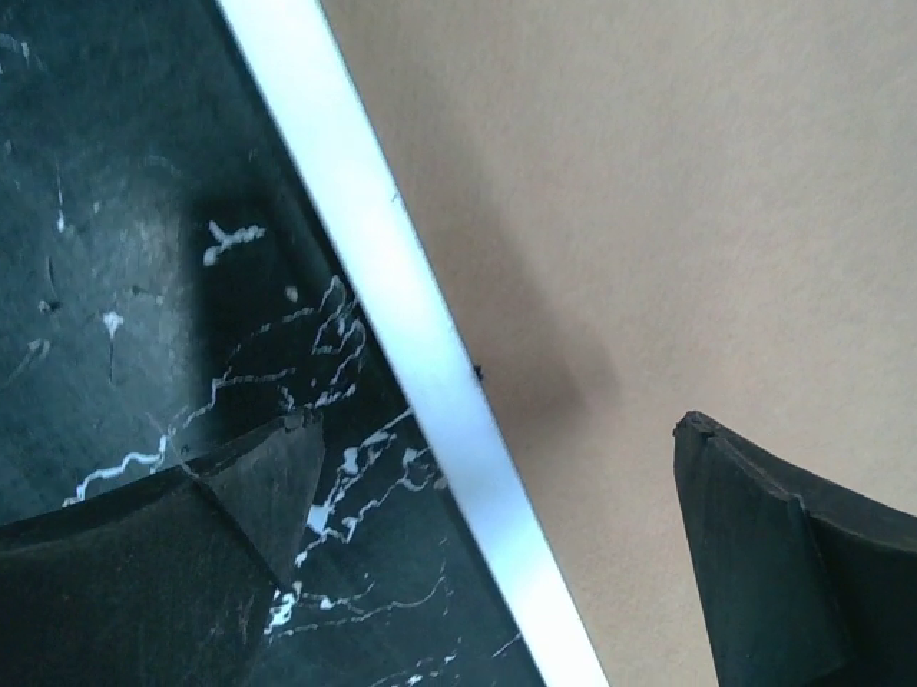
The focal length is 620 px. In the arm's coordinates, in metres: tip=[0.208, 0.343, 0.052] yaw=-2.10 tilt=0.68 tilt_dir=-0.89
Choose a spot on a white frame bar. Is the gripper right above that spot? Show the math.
White frame bar: at (278, 27)
Spot straight below the gripper: (466, 383)
Offset right in the image ≈ -0.043 m
Offset up in the image ≈ 0.092 m
Image right, in the arm's axes = (cos(yaw), sin(yaw)) = (cos(-2.10), sin(-2.10)) = (-0.505, -0.863)
Image up, in the arm's axes = (-sin(yaw), cos(yaw)) = (0.863, -0.505)
Move = offset right × image right + offset up × image up = -0.043 × (-0.505, -0.863) + 0.092 × (0.863, -0.505) = (0.101, -0.009) m
Goal = tip + move = (0.208, 0.343) + (0.101, -0.009) = (0.309, 0.334) m
Length of the move = √(0.101² + (-0.009)²) = 0.101 m
Lined up (within 0.02 m)? 0.101 ≥ 0.02, so no
